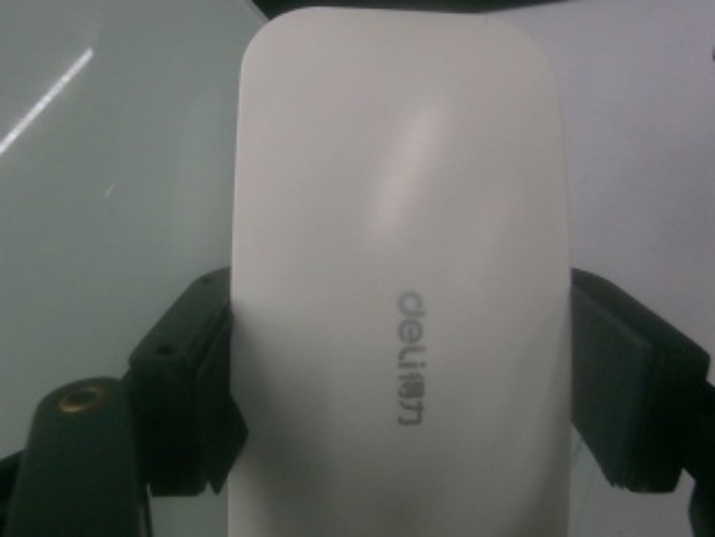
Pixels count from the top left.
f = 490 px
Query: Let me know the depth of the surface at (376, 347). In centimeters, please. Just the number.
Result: 7.9
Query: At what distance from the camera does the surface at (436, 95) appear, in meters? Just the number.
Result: 0.087
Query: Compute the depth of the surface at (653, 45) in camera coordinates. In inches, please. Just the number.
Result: 12.5
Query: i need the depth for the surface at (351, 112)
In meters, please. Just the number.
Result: 0.084
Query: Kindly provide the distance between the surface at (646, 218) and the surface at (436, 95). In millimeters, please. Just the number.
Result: 211
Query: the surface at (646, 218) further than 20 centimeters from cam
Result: Yes.
